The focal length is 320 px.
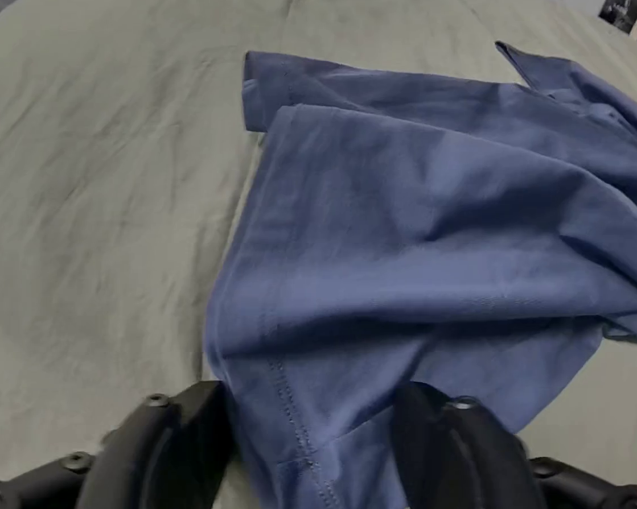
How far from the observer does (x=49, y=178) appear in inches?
5.56

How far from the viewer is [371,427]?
11.5 cm

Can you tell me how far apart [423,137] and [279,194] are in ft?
0.248

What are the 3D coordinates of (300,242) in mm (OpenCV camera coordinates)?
(-8, -5, 135)

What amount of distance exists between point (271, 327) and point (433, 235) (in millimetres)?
83

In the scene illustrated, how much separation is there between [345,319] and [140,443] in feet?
0.276

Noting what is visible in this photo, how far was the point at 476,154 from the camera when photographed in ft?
0.463

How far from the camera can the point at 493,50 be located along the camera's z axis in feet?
0.805

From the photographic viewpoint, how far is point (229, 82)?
7.13 inches

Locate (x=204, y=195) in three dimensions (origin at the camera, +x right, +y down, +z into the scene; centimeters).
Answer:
(-5.2, -2.7, 14.1)

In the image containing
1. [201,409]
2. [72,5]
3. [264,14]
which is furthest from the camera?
[72,5]

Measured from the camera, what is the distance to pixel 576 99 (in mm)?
215

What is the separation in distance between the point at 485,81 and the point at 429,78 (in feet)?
0.216

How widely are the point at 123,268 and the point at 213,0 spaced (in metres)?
0.302

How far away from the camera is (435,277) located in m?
0.131

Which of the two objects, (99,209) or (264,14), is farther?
(264,14)

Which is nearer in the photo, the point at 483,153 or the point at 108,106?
the point at 483,153

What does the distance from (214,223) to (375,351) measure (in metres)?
0.087

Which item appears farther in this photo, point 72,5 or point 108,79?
point 72,5

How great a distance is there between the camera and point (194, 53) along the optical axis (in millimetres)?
199

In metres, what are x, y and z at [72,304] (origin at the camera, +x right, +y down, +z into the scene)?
(-0.106, 0.023, 0.113)

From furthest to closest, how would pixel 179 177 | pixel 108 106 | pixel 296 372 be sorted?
pixel 108 106
pixel 179 177
pixel 296 372

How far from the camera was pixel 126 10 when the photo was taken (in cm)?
25.5
